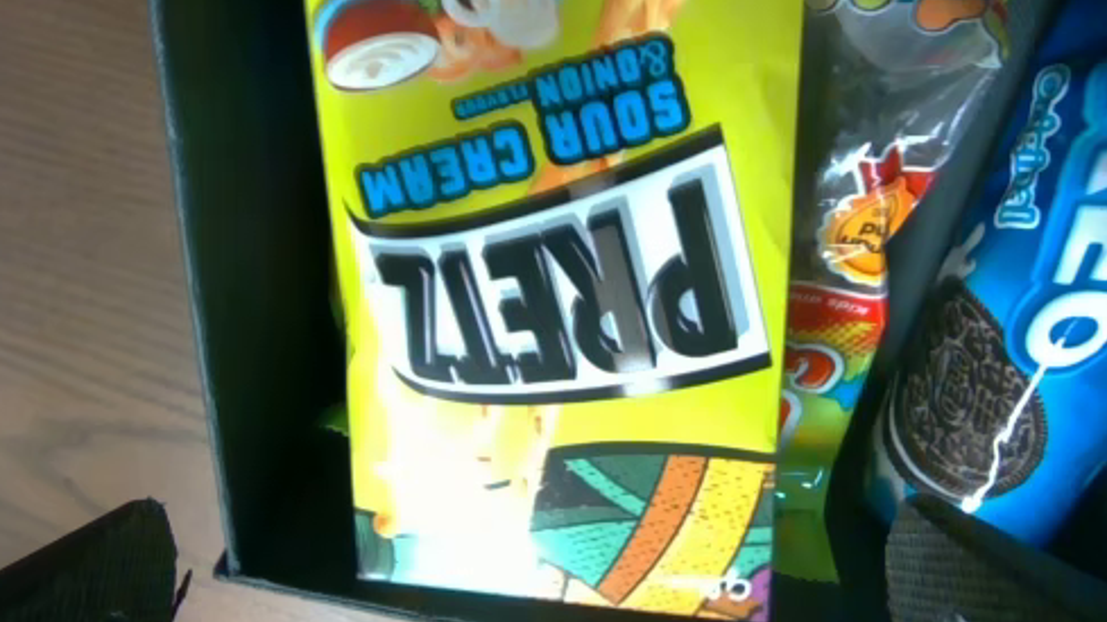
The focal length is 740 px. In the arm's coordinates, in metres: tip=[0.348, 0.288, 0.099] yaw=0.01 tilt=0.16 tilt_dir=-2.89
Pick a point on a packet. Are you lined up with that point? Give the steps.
Packet: at (555, 21)
Spot straight below the gripper: (559, 364)
Offset right in the image ≈ -0.002 m
Offset up in the image ≈ 0.059 m
Image right, in the arm's axes = (cos(yaw), sin(yaw)) = (cos(0.01), sin(0.01)) = (1.000, 0.010)
Image up, in the arm's axes = (-sin(yaw), cos(yaw)) = (-0.010, 1.000)
Move = offset right × image right + offset up × image up = -0.002 × (1.000, 0.010) + 0.059 × (-0.010, 1.000) = (-0.003, 0.059) m
New position = tip + move = (0.348, 0.288) + (-0.003, 0.059) = (0.345, 0.347) m
Length of the move = √((-0.003)² + 0.059²) = 0.059 m
Lined up (within 0.02 m)? 0.059 ≥ 0.02, so no
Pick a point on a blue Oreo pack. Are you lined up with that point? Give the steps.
Blue Oreo pack: at (1099, 263)
Spot straight below the gripper: (559, 364)
Offset right in the image ≈ 0.097 m
Offset up in the image ≈ 0.017 m
Image right, in the arm's axes = (cos(yaw), sin(yaw)) = (cos(0.01), sin(0.01)) = (1.000, 0.010)
Image up, in the arm's axes = (-sin(yaw), cos(yaw)) = (-0.010, 1.000)
Move = offset right × image right + offset up × image up = 0.097 × (1.000, 0.010) + 0.017 × (-0.010, 1.000) = (0.097, 0.018) m
New position = tip + move = (0.348, 0.288) + (0.097, 0.018) = (0.445, 0.306) m
Length of the move = √(0.097² + 0.018²) = 0.099 m
Lined up (within 0.02 m)? 0.099 ≥ 0.02, so no
